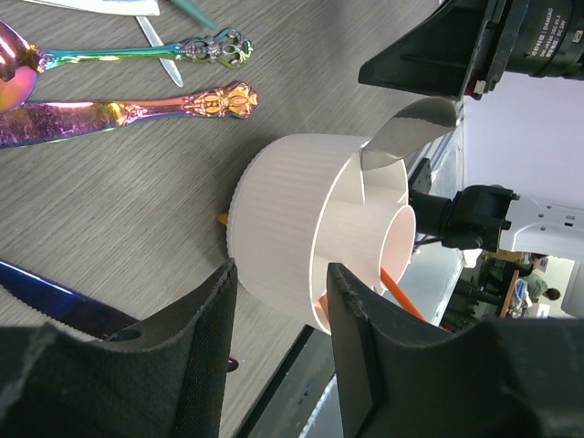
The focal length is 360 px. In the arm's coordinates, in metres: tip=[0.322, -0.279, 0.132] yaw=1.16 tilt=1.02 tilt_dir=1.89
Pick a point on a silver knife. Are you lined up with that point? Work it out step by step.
Silver knife: pixel (144, 23)
Where the gripper would land if it went straight down: (138, 217)
Gap right in the picture: about 0.014 m
Gap up in the picture: about 0.111 m
Picture right, in the arm's axes = (cos(yaw), sin(yaw)) = (cos(1.16), sin(1.16)) = (0.399, 0.917)
Picture up, in the arm's axes = (-sin(yaw), cos(yaw)) = (-0.917, 0.399)
Move = gap right * picture right + gap up * picture up = 0.014 * (0.399, 0.917) + 0.111 * (-0.917, 0.399) = (-0.096, 0.057) m
Target = tip + move = (0.322, -0.279) + (-0.096, 0.057) = (0.226, -0.222) m
Length of the move = sqrt((-0.096)^2 + 0.057^2) = 0.112 m
Lined up (within 0.02 m)? 0.112 >= 0.02, so no
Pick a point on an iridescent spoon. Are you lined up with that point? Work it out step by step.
Iridescent spoon: pixel (23, 59)
Where the gripper would land if it went straight down: (138, 217)
Gap right in the picture: about -0.050 m
Gap up in the picture: about 0.084 m
Picture right, in the arm's axes = (cos(yaw), sin(yaw)) = (cos(1.16), sin(1.16)) = (0.399, 0.917)
Picture up, in the arm's axes = (-sin(yaw), cos(yaw)) = (-0.917, 0.399)
Move = gap right * picture right + gap up * picture up = -0.050 * (0.399, 0.917) + 0.084 * (-0.917, 0.399) = (-0.097, -0.012) m
Target = tip + move = (0.322, -0.279) + (-0.097, -0.012) = (0.225, -0.291) m
Length of the move = sqrt((-0.097)^2 + (-0.012)^2) = 0.098 m
Lined up (within 0.02 m)? 0.098 >= 0.02, so no
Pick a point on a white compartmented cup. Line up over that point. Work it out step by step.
White compartmented cup: pixel (307, 210)
Where the gripper would land if it went straight down: (138, 217)
Gap right in the picture: about 0.061 m
Gap up in the picture: about 0.007 m
Picture right, in the arm's axes = (cos(yaw), sin(yaw)) = (cos(1.16), sin(1.16)) = (0.399, 0.917)
Picture up, in the arm's axes = (-sin(yaw), cos(yaw)) = (-0.917, 0.399)
Move = gap right * picture right + gap up * picture up = 0.061 * (0.399, 0.917) + 0.007 * (-0.917, 0.399) = (0.018, 0.059) m
Target = tip + move = (0.322, -0.279) + (0.018, 0.059) = (0.340, -0.220) m
Length of the move = sqrt(0.018^2 + 0.059^2) = 0.062 m
Lined up before moving (within 0.02 m)? 0.062 >= 0.02, so no
